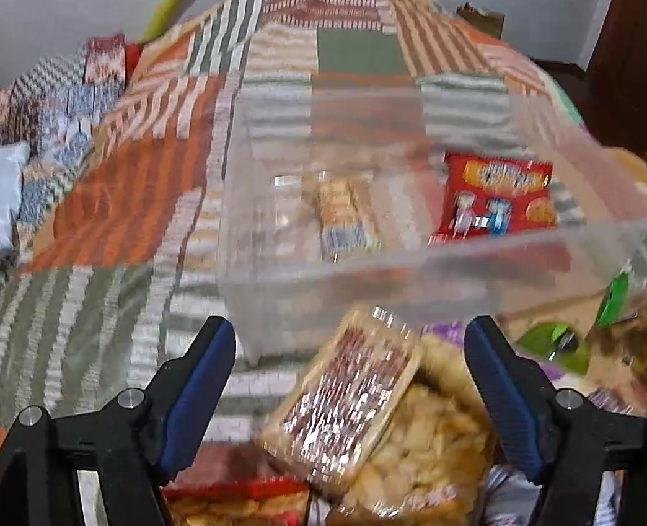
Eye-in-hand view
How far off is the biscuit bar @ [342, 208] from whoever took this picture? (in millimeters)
239 mm.
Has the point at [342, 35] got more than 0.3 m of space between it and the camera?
Yes.
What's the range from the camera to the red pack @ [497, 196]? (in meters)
0.243 m.
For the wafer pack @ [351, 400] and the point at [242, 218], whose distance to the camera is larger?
The point at [242, 218].
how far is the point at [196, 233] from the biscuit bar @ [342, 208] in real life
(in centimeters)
10.5 cm.
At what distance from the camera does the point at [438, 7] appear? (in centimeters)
58.7 cm.
